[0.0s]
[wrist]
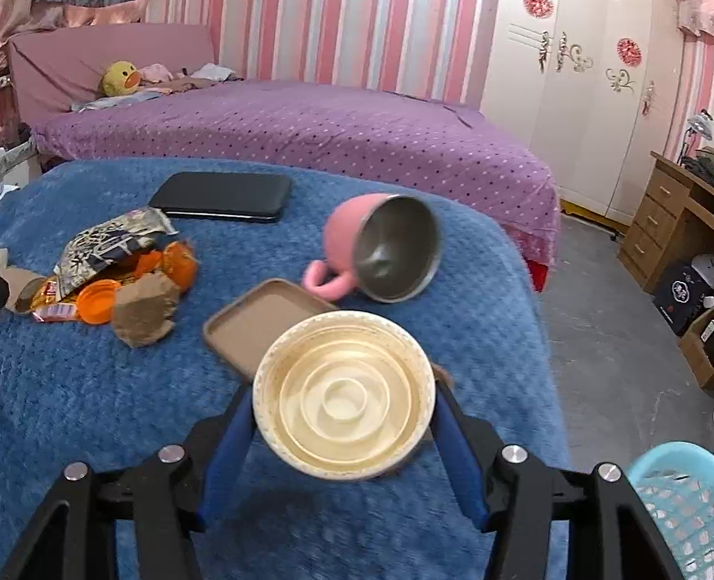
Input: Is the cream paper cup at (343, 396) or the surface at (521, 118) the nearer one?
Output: The cream paper cup at (343, 396), it seems.
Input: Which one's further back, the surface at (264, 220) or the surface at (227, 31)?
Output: The surface at (227, 31) is further away.
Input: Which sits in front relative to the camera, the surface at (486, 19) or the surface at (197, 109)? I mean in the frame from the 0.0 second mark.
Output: The surface at (197, 109).
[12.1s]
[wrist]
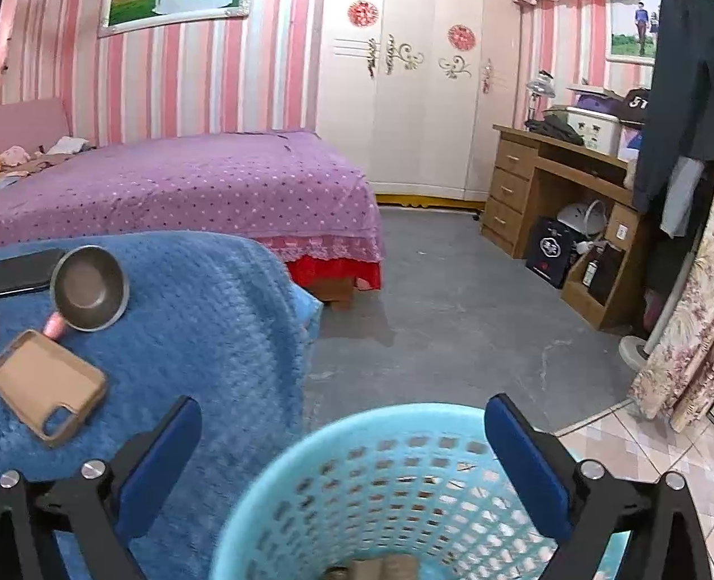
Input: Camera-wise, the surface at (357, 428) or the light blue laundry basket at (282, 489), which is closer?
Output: The light blue laundry basket at (282, 489), I think.
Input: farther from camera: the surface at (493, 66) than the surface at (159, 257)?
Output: Yes
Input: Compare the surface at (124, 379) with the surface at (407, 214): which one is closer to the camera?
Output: The closer one is the surface at (124, 379).
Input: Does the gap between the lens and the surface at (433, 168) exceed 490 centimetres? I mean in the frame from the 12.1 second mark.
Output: No
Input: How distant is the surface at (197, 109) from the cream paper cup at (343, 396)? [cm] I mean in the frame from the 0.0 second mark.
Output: ~126.8 centimetres
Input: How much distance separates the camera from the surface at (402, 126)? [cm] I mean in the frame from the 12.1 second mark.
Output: 222.7 centimetres or so.
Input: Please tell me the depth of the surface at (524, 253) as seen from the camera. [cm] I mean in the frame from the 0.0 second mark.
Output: The surface at (524, 253) sits about 93.9 centimetres away.
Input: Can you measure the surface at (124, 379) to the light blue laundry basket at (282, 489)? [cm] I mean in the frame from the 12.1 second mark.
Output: Best guess: 14.3 centimetres.
